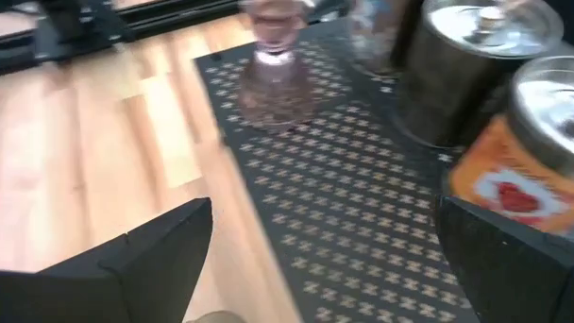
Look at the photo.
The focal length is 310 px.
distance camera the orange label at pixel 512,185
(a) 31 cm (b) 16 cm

(b)

